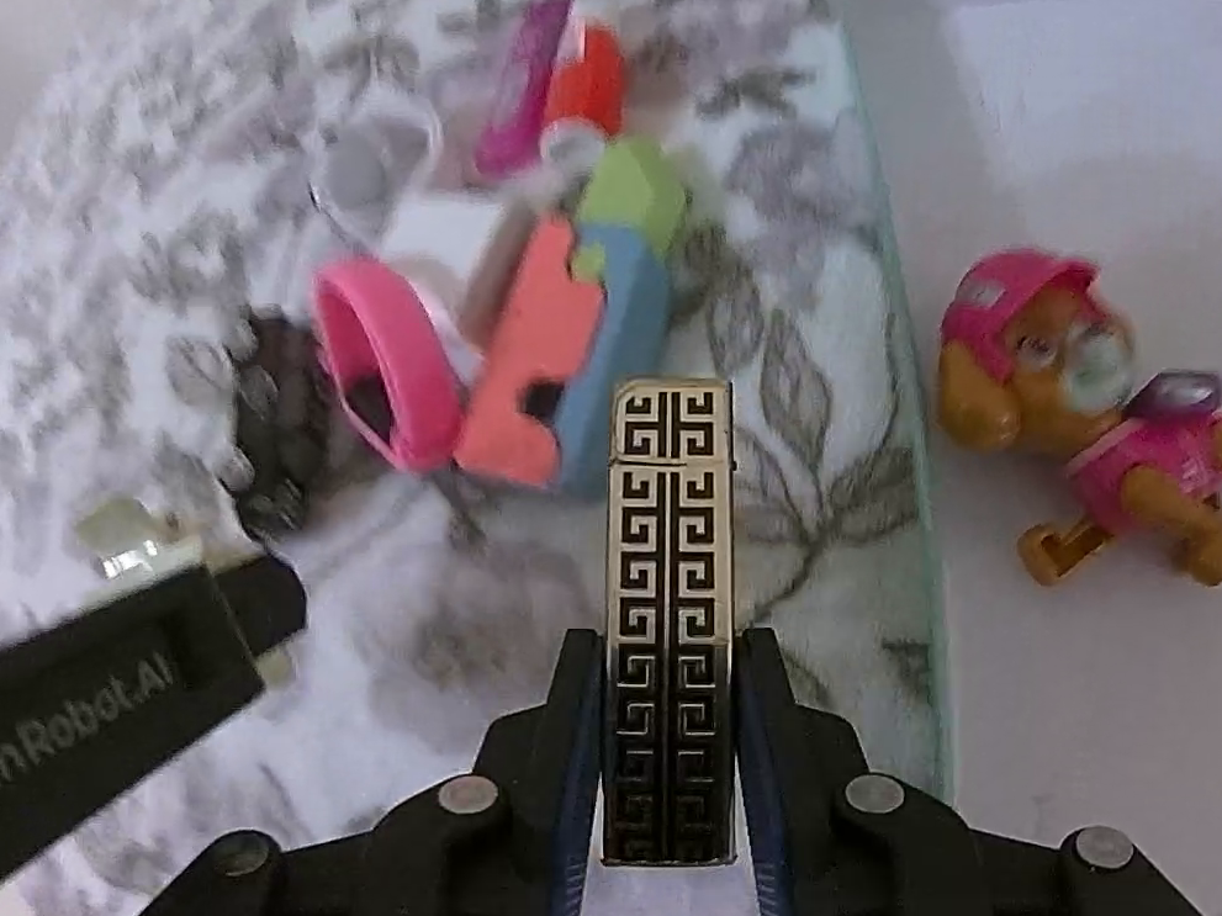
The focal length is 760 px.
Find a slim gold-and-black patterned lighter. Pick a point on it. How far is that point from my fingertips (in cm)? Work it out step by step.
Where the fingertips would meet: pixel (665, 660), depth ~ 12.9 cm
Slim gold-and-black patterned lighter: pixel (668, 596), depth ~ 11.9 cm
Forward = object depth - fingertip depth = 11.9 - 12.9 = -1.0 cm
Right of the fingertips ~ 0.0 cm
Down from the fingertips ~ -1.4 cm
Distance = sqrt(forward**2 + right**2 + down**2) = sqrt((-1.0)**2 + 0.0**2 + (-1.4)**2) = 1.7 cm
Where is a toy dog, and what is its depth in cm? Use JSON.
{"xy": [1116, 423], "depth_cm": 12.7}
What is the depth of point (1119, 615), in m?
0.14
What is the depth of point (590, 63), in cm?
21.7
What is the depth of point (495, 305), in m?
0.20
